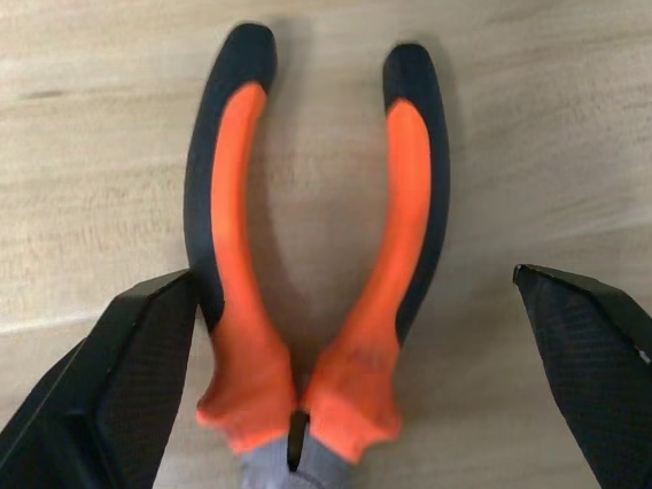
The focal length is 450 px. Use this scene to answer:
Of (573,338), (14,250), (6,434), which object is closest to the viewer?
(6,434)

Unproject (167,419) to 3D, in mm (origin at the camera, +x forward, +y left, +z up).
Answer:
(78, 28, -31)

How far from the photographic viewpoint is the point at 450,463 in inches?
4.16

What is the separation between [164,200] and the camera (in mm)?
112

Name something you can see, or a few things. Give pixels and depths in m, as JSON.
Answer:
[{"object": "pliers", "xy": [392, 246], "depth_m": 0.099}]

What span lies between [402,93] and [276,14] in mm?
43

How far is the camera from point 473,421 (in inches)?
4.18

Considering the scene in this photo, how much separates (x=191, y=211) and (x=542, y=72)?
3.86 inches

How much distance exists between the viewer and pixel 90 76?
114 millimetres

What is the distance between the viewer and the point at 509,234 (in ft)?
0.38

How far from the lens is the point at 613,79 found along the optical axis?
4.80 inches

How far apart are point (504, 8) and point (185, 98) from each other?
8.8 centimetres

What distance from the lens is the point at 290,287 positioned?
0.360 feet

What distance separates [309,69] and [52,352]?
95mm

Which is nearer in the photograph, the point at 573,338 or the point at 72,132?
the point at 573,338

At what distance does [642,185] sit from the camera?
0.12 meters

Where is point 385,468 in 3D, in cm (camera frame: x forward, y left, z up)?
(10.6, -1.4, -5.3)

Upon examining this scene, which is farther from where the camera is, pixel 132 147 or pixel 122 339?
pixel 132 147
